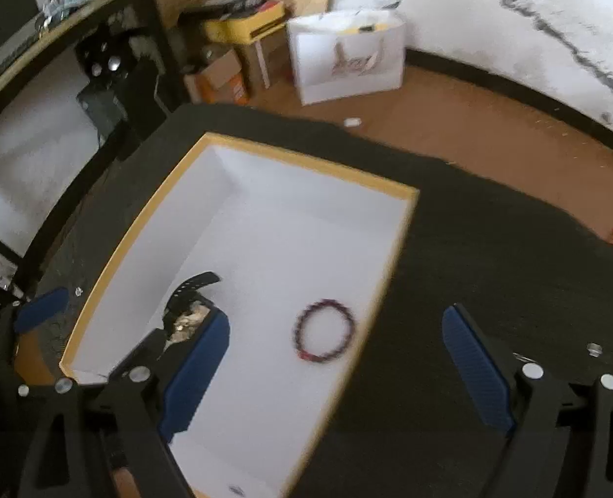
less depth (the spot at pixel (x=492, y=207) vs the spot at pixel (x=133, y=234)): the spot at pixel (x=133, y=234)
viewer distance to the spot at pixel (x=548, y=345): 252 millimetres
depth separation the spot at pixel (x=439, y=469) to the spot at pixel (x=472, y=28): 698 millimetres
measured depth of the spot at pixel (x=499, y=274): 303 millimetres
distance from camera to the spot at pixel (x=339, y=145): 429 millimetres
